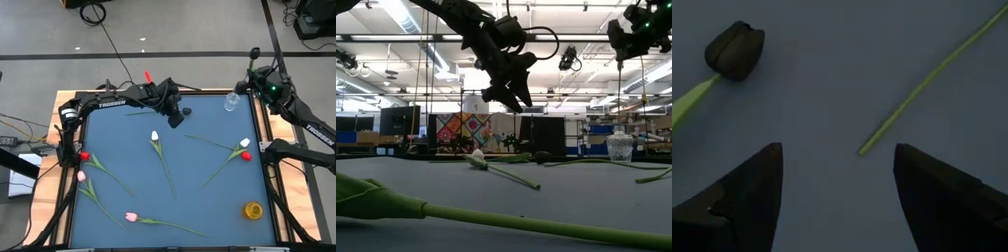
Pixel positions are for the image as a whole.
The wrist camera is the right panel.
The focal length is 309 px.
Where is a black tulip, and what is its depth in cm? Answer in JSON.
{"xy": [735, 50], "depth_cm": 22.1}
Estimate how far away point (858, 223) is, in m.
0.240
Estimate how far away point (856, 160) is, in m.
0.250
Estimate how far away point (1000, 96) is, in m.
0.291
